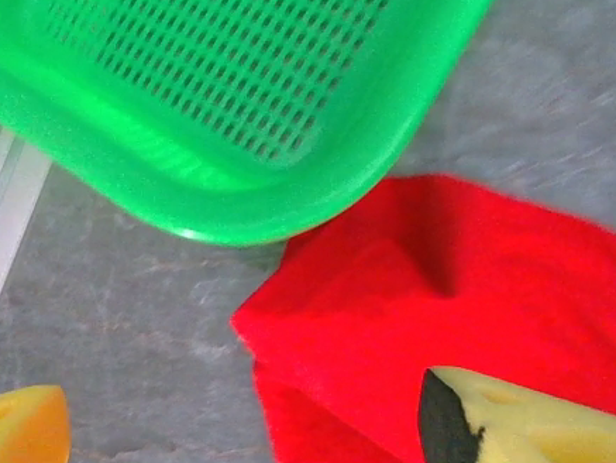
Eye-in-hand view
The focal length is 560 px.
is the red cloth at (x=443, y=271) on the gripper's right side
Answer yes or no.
Yes.

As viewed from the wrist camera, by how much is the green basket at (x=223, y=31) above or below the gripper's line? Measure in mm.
Up 22 millimetres.

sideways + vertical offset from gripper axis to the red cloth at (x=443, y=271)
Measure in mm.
Right 81 millimetres, down 54 millimetres.

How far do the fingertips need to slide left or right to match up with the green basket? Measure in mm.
Left 10 millimetres.

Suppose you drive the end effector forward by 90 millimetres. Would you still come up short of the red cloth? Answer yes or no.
Yes.

